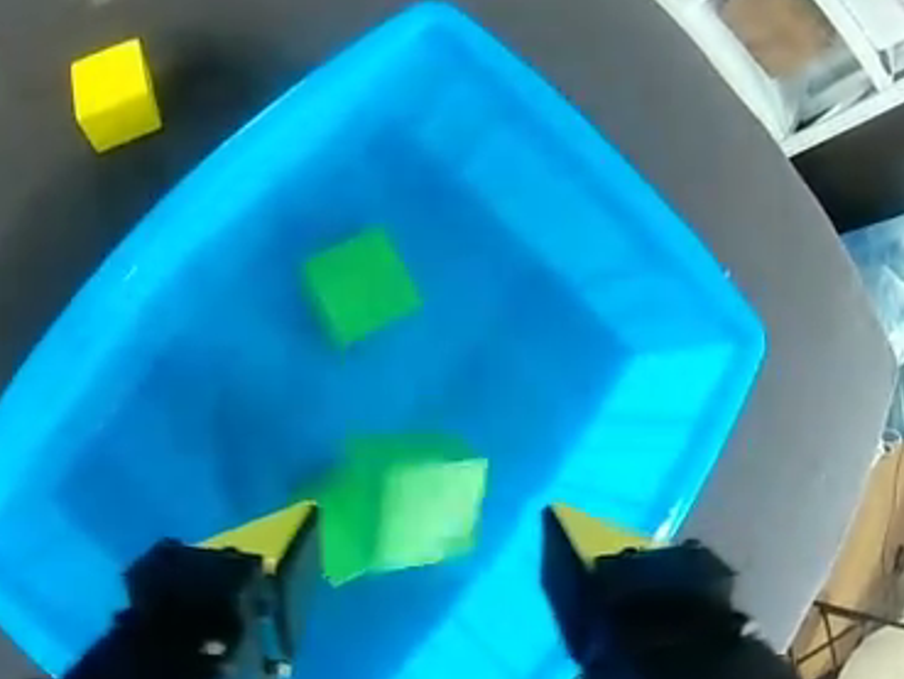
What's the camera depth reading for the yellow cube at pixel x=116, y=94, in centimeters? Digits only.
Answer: 14.7
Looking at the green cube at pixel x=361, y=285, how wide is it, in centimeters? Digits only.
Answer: 3.1
